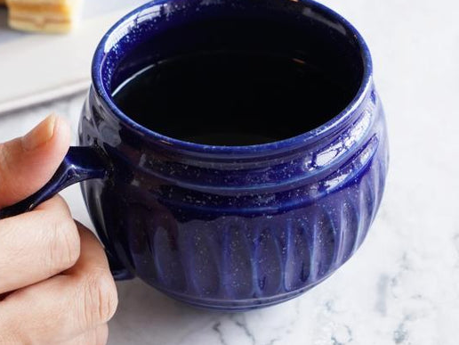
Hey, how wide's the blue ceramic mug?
around 0.101 m
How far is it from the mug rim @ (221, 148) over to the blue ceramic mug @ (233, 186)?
around 0.014 m
